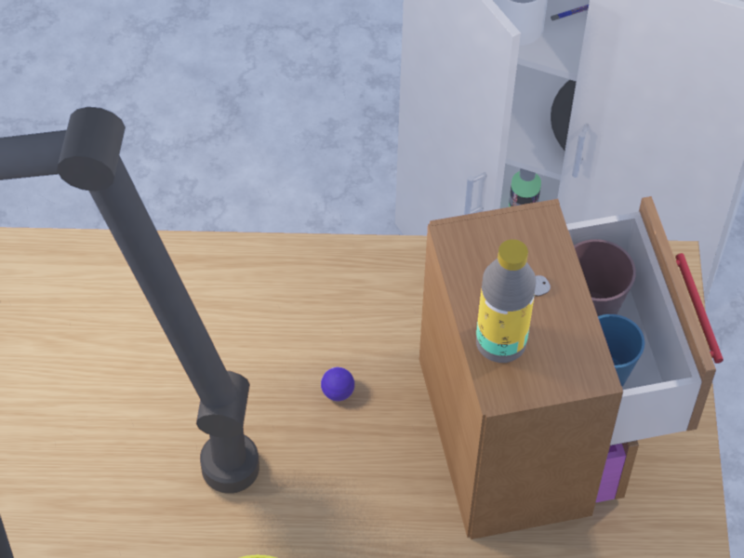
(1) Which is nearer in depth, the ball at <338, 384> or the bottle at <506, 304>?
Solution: the bottle
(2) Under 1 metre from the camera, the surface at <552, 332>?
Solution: no
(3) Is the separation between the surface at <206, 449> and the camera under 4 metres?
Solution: yes
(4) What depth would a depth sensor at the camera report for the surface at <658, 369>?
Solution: approx. 2.14 metres
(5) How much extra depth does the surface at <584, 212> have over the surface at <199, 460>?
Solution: approx. 0.98 metres
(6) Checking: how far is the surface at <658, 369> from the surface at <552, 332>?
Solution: approx. 0.20 metres
